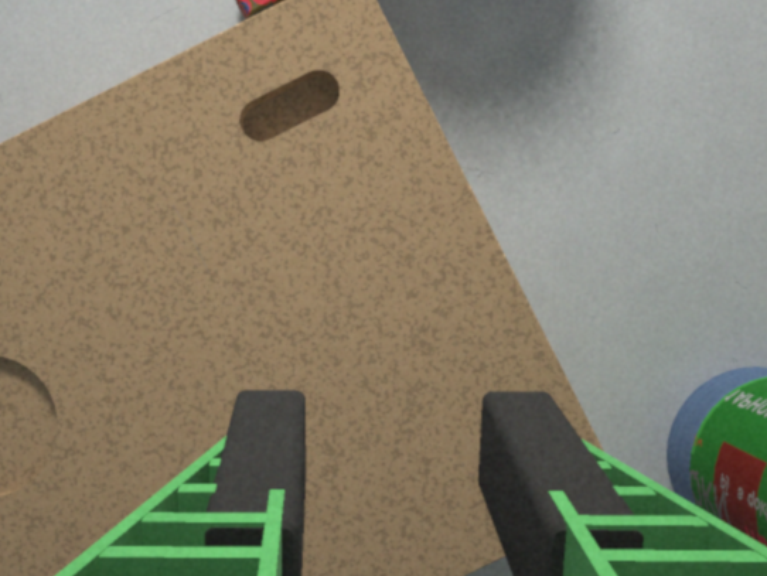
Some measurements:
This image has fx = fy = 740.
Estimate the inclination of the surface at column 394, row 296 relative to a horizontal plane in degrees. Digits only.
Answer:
0
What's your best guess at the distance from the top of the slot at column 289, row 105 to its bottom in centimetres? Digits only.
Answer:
0.9
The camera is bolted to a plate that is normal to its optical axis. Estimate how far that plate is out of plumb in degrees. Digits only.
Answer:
84
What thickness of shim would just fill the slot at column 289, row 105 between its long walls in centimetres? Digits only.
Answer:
1.2
